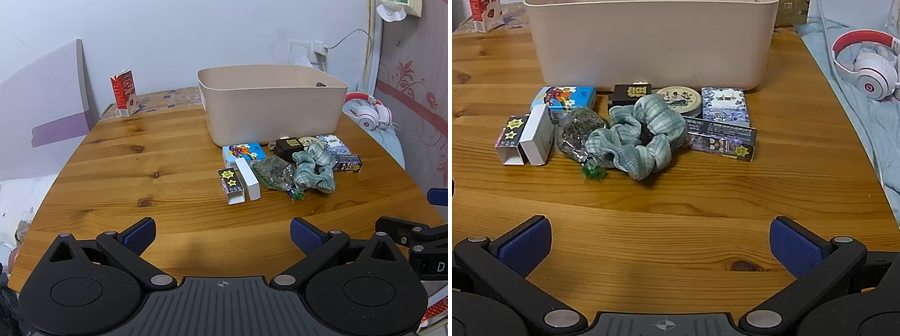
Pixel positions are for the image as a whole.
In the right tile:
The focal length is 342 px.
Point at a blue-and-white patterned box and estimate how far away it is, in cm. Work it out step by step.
Location: (724, 104)
Edges: (702, 106), (747, 108)
Apparent size = √((747 - 702)² + (108 - 106)²) = 45 px
Real size ≈ 4.7 cm
Depth = focal length · real size / apparent size = 342 · 4.7 / 45 = 35.7 cm
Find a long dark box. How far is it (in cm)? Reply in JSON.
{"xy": [721, 141], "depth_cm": 30.8}
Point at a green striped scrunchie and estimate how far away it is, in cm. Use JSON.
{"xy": [643, 134], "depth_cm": 30.7}
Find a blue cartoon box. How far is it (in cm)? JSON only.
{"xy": [565, 98], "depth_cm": 35.8}
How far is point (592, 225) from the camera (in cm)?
25.6
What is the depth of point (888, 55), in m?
0.590
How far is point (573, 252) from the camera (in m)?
0.236
